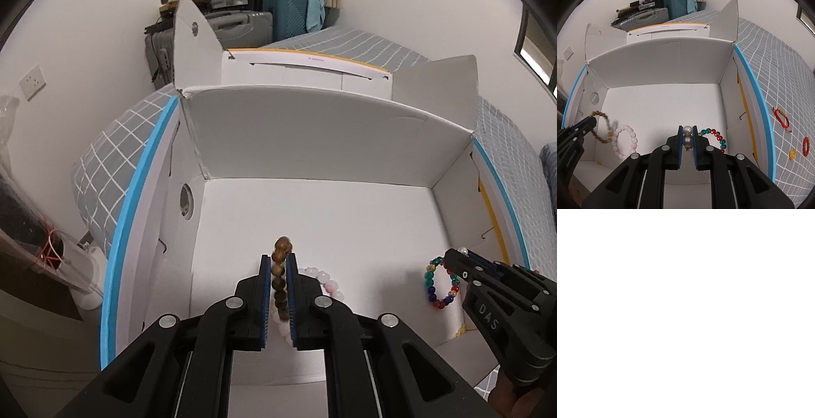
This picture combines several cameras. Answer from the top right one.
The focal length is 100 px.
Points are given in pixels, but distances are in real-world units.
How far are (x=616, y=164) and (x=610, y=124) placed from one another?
0.097 m

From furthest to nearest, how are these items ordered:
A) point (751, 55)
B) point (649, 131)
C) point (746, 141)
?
1. point (751, 55)
2. point (649, 131)
3. point (746, 141)

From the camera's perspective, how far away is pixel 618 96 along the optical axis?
0.218 m

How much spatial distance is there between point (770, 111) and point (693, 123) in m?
0.218

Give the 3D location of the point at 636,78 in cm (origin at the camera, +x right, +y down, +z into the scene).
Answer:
(-12.5, -6.3, 20.7)

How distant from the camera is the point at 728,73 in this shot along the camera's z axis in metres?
0.173

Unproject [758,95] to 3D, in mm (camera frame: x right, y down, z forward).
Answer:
(77, -10, 91)

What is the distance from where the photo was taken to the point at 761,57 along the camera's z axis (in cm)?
35.7

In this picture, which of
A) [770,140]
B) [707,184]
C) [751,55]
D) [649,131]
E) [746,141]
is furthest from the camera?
[751,55]

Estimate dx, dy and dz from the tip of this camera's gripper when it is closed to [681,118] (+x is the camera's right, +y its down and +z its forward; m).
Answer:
(-0.015, -0.008, 0.066)

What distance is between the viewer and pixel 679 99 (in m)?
0.215

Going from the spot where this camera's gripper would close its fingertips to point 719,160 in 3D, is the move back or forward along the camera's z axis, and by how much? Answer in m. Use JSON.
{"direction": "back", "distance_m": 0.069}

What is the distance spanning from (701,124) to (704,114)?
0.023m

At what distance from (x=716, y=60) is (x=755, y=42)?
0.580 meters

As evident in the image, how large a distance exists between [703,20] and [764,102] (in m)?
0.820

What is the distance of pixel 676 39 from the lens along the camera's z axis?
0.133 m

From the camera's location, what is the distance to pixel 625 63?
16.2 cm

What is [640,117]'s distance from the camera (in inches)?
7.69

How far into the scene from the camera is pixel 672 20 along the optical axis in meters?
0.544

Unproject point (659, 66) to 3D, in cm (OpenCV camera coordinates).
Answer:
(-5.8, -7.6, 18.4)

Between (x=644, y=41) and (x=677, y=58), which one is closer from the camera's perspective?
(x=644, y=41)

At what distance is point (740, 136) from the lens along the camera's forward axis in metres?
0.128

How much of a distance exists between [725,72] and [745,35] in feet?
1.949

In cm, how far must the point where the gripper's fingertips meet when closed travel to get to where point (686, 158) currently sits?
6.9

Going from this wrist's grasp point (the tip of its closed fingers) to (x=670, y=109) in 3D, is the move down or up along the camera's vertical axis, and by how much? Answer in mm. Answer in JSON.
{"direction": "up", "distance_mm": 26}

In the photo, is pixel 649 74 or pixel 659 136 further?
pixel 649 74
